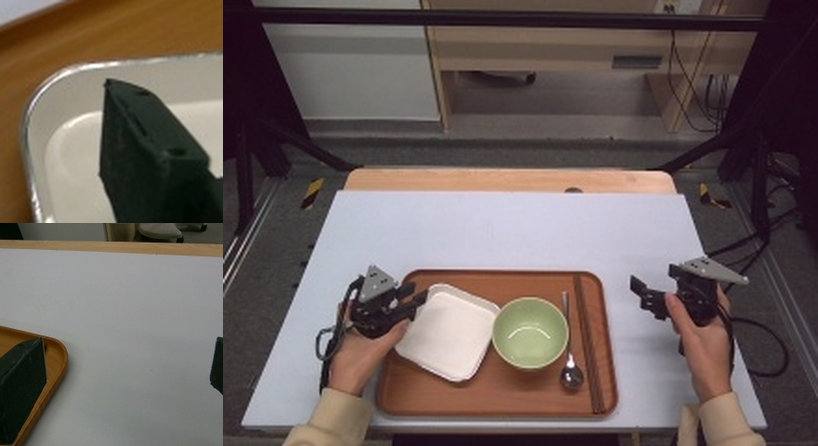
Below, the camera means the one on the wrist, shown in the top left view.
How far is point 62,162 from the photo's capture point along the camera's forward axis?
15.3cm

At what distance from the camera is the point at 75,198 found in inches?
5.76

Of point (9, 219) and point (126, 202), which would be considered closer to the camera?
point (126, 202)

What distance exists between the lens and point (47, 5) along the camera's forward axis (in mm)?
203

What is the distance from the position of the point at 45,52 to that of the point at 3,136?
0.044 meters

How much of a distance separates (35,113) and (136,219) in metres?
0.075

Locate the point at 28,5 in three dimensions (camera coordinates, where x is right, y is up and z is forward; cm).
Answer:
(-3.7, 4.7, 20.1)

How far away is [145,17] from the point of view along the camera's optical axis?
0.205 meters

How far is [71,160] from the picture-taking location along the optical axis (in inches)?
6.08

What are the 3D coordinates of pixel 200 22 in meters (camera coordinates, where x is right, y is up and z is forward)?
(0.037, 0.038, 0.210)

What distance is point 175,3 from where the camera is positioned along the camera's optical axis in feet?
0.706

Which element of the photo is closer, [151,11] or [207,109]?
[207,109]

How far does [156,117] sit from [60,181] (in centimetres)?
6.7

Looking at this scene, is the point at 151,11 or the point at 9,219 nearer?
the point at 9,219

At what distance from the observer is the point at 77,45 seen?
7.37 inches

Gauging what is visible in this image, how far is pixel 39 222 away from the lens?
0.435 feet

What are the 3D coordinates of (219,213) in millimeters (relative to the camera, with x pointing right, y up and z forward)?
(14, -14, 70)

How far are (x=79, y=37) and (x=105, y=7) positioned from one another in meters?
0.019

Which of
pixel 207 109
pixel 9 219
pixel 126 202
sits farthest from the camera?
pixel 207 109

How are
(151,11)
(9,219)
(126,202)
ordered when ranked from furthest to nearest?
(151,11) → (9,219) → (126,202)

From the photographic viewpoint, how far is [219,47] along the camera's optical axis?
7.94 inches

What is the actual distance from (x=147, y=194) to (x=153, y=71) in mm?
96
